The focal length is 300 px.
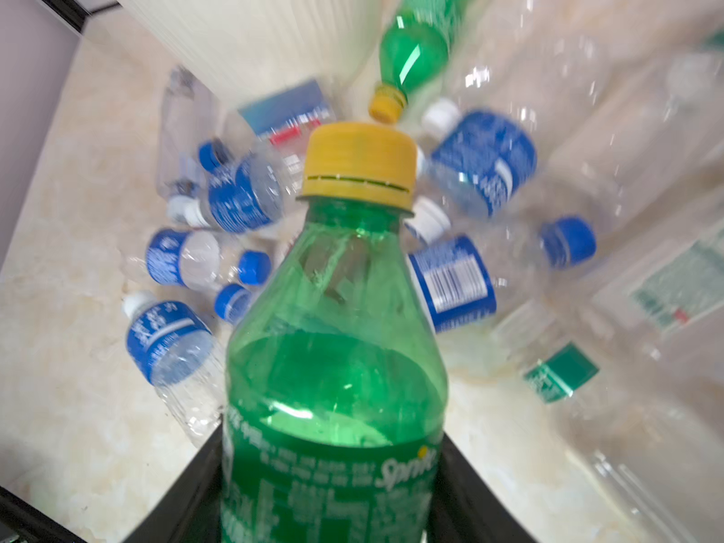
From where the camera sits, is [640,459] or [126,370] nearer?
[640,459]

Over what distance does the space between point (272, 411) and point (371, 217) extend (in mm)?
47

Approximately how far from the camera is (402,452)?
0.215 ft

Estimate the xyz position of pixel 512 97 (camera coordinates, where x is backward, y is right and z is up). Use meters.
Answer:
(-0.220, 0.102, 0.113)

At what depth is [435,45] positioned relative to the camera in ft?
0.842

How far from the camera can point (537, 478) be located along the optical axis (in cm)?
22.4

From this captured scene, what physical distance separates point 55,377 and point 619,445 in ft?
1.844

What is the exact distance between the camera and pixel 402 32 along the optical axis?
25.4 centimetres

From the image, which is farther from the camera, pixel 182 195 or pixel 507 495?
pixel 182 195

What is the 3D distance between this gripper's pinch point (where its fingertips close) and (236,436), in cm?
3.5

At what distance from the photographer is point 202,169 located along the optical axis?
313 mm

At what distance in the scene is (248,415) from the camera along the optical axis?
64 millimetres

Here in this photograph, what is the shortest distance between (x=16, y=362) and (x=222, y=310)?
37.5 cm

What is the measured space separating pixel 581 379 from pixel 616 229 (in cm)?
8.9

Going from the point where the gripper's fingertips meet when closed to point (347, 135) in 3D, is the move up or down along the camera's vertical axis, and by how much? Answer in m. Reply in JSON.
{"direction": "up", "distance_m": 0.077}

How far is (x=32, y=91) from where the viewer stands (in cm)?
47.2

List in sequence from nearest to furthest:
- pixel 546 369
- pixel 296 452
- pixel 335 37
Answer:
pixel 296 452 → pixel 546 369 → pixel 335 37

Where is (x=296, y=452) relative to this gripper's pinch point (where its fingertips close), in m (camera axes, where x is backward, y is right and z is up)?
(0.035, 0.000, 0.013)

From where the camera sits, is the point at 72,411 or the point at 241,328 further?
the point at 72,411

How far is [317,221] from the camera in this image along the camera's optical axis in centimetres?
7.9

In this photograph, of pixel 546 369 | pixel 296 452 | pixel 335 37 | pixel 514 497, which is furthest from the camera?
pixel 335 37

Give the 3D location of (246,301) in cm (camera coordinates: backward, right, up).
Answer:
(-26.5, -10.5, -2.5)

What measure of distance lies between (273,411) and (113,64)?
2.140ft

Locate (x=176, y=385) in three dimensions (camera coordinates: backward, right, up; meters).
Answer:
(-0.241, -0.156, -0.089)

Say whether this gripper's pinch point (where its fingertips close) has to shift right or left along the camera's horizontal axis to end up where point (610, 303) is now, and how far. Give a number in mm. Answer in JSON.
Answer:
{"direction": "right", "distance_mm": 145}

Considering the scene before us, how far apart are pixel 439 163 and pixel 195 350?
0.246 metres

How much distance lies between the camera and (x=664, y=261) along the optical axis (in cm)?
18.0
